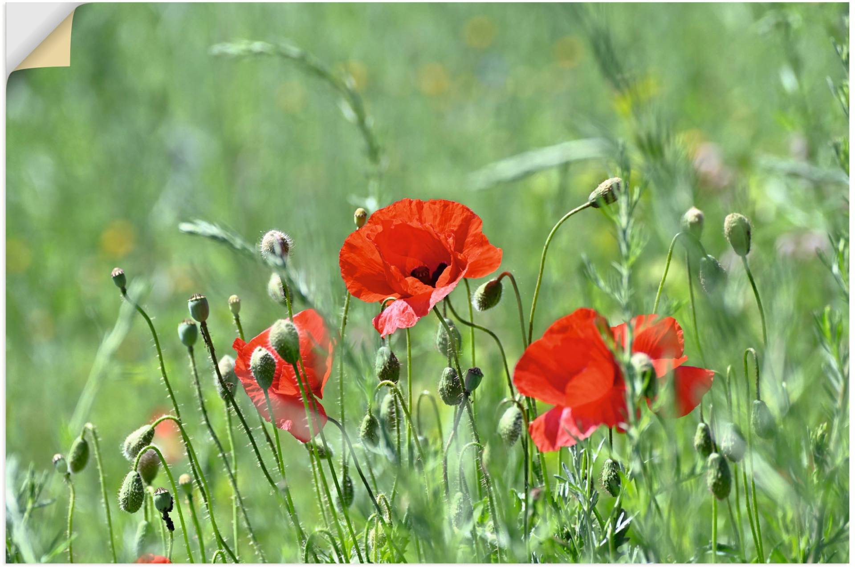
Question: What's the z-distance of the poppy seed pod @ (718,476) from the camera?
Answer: Depth: 52.5 cm.

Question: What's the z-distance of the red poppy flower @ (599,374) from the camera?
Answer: Depth: 53.3 cm.

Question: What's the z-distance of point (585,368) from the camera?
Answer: Depth: 53.8 cm.

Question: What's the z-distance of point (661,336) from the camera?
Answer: Depth: 55.3 cm.

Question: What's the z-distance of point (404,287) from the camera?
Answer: Depth: 58.4 cm.

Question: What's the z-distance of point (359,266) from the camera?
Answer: Depth: 59.4 cm.

